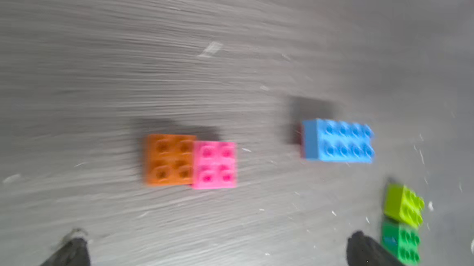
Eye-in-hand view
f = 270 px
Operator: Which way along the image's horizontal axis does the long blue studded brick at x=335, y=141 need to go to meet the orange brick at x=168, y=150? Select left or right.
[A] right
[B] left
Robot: B
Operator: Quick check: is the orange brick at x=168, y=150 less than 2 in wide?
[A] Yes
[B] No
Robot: A
